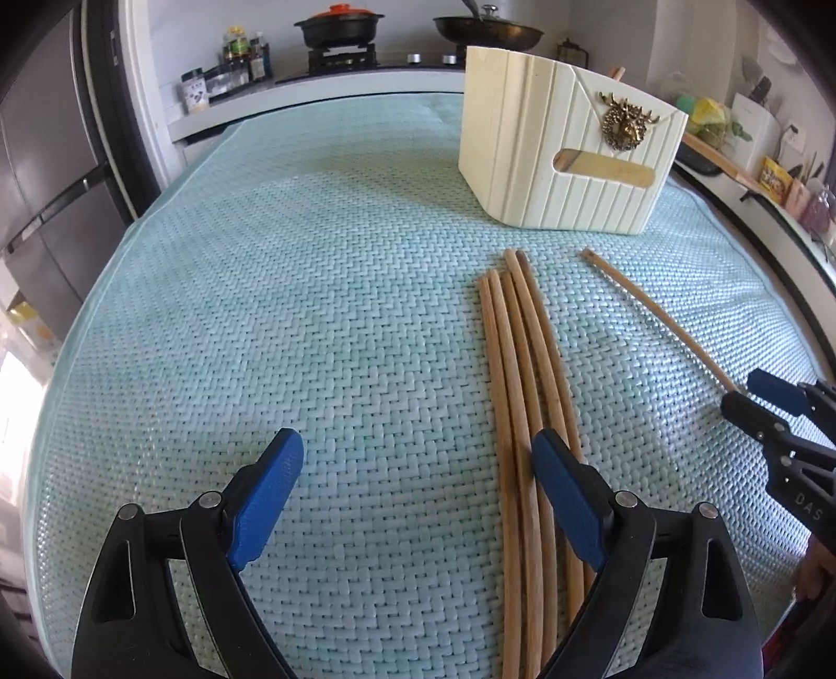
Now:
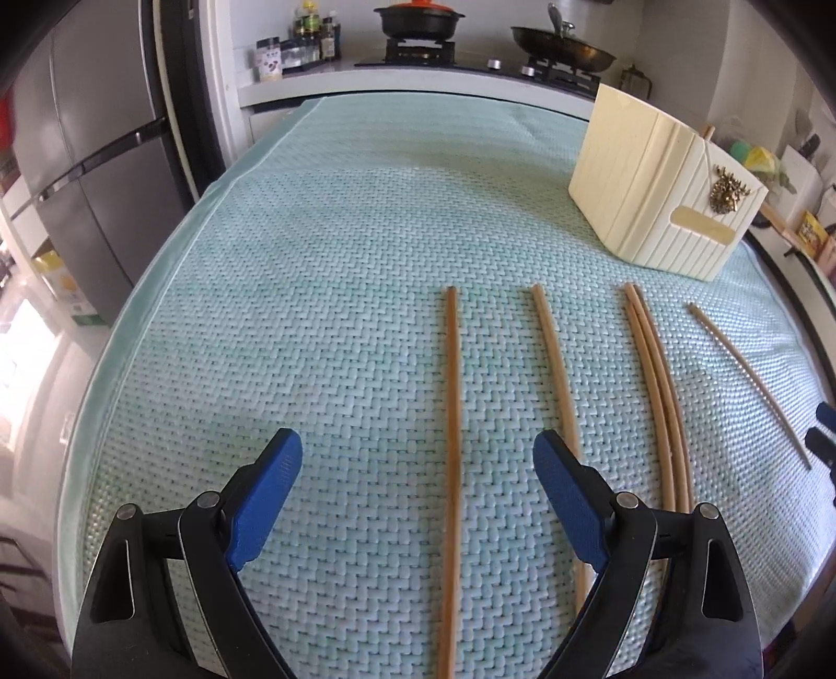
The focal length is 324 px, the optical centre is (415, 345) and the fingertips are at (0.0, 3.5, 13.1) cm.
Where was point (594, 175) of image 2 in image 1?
[472, 142]
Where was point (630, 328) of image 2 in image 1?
[505, 298]
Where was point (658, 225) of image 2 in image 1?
[540, 176]
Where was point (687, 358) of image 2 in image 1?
[591, 323]
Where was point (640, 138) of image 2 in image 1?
[499, 84]
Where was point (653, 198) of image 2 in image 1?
[524, 146]
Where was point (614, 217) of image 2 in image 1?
[491, 179]
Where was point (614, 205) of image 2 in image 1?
[488, 165]
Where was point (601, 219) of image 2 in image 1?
[480, 186]
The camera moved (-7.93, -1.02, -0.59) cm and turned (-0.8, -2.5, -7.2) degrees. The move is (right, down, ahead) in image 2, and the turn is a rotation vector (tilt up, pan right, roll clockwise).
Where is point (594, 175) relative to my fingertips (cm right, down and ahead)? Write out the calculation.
In image 1: (472, 142)
Lens distortion: too large to triangulate
Depth ≈ 22.1 cm
Right of the camera ≈ 15.5 cm
Down from the camera ≈ -14.8 cm
From the fingertips = (right, down, depth) - fingertips = (15.5, -14.8, 22.1) - (0.0, 3.5, 13.1) = (15.5, -18.3, 9.0) cm
Between the fingers? no
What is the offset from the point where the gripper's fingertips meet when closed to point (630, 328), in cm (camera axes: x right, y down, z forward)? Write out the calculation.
In image 1: (505, 298)
Lens distortion: too large to triangulate
Depth ≈ 17.3 cm
Right of the camera ≈ 13.7 cm
Down from the camera ≈ -1.1 cm
From the fingertips = (right, down, depth) - fingertips = (13.7, -1.1, 17.3) - (0.0, 3.5, 13.1) = (13.7, -4.6, 4.2) cm
Between the fingers? no
